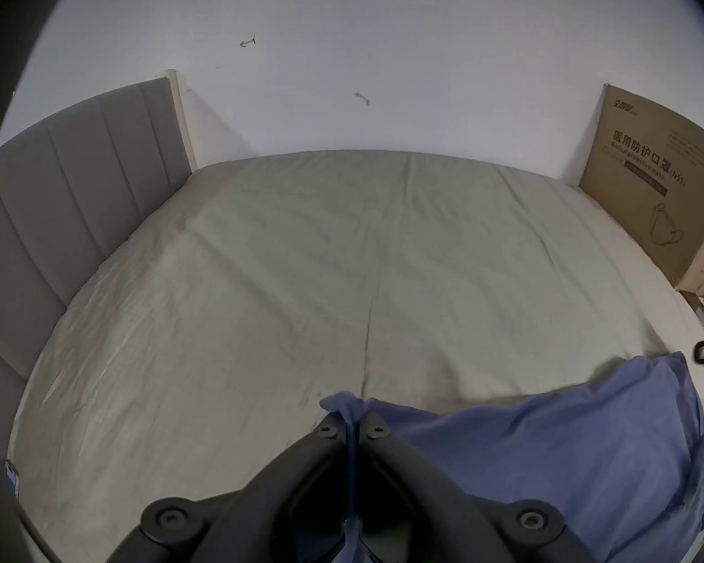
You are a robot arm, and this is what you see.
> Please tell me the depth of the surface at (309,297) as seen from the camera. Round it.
It's 29 cm away.
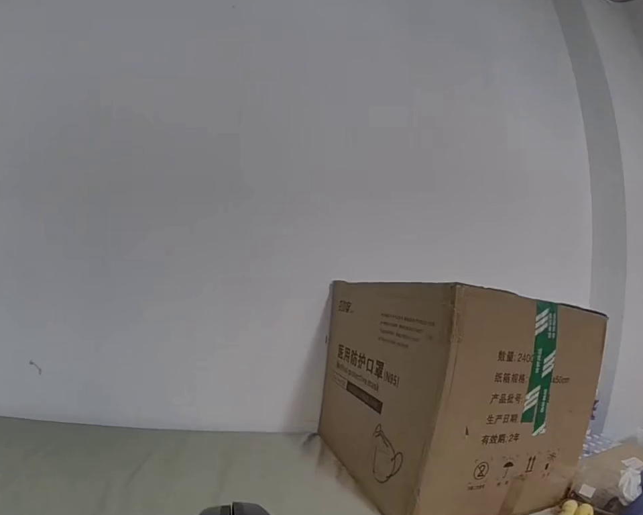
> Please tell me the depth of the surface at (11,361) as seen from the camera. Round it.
It's 86 cm away.
